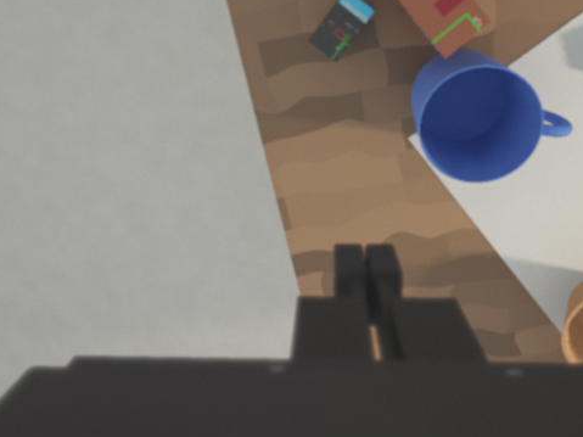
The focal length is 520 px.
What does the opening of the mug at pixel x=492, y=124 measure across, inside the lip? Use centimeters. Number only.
9.3
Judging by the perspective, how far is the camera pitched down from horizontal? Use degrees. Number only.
63
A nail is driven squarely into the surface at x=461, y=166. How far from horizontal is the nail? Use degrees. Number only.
1
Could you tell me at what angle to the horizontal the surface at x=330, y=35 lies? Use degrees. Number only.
0
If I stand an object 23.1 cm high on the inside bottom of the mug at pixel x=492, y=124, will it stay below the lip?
No.
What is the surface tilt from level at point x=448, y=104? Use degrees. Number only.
0
